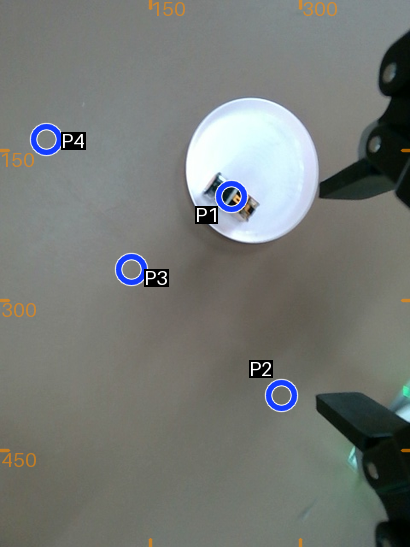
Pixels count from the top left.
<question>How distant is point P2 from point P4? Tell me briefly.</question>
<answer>Approximately 482 millimetres.</answer>
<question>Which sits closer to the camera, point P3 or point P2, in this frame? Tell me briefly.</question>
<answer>Point P3.</answer>
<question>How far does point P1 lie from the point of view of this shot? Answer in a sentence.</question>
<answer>That's 409 millimetres.</answer>
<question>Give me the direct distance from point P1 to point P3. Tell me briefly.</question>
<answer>Roughly 159 millimetres.</answer>
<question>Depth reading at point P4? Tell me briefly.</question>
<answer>386 millimetres from the camera.</answer>
